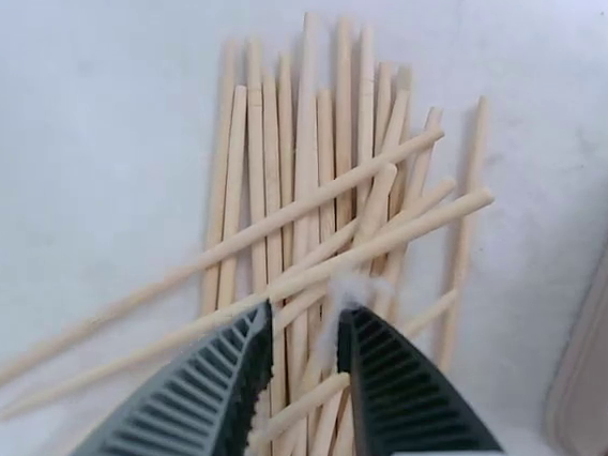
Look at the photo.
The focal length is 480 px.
distance between the chopsticks @ <312, 168> and the spot at <185, 257> - 0.057 m
nearer to lens (the spot at <185, 257> / the spot at <598, 424>) - the spot at <598, 424>
depth at the spot at <348, 130> - 0.172 m
the spot at <289, 218> depth - 0.168 m
